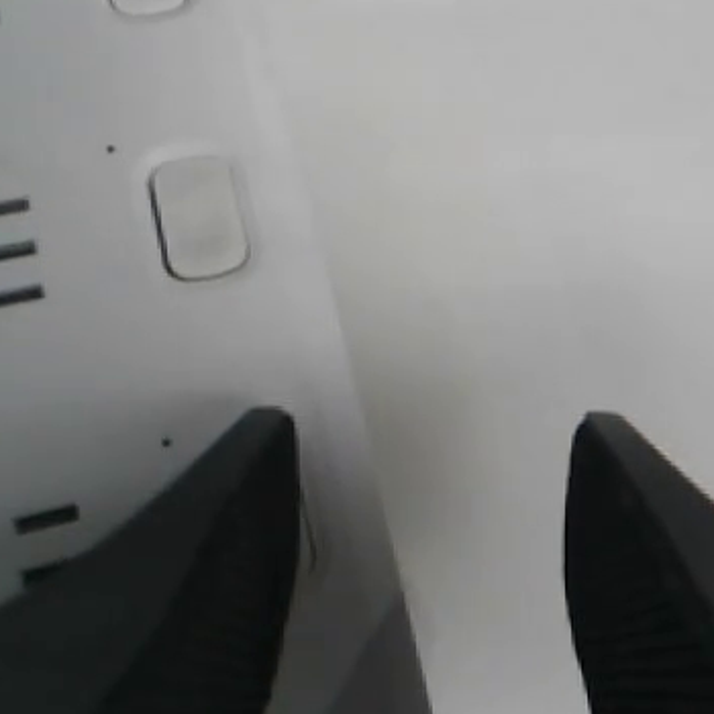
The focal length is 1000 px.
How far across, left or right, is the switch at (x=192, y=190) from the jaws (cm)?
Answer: Left by 3.4 cm
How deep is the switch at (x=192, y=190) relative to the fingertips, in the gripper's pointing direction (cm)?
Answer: 3.7 cm
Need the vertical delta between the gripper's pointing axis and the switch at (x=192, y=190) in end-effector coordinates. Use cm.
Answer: Up by 3.2 cm
